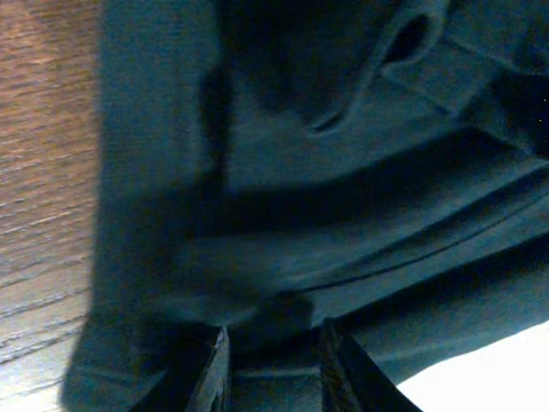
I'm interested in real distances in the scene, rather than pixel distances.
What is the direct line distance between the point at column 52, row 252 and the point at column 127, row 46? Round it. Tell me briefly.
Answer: Roughly 5 centimeters in a straight line.
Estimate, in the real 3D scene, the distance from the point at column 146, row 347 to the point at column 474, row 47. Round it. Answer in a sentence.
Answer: It's about 12 centimeters.
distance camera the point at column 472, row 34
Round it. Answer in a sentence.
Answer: Its depth is about 10 centimeters.
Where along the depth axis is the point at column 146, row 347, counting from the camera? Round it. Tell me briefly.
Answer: 9 centimeters.
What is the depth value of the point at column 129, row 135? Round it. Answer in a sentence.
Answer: Its depth is about 8 centimeters.
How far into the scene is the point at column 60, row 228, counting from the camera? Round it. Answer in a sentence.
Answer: The point at column 60, row 228 sits about 9 centimeters away.
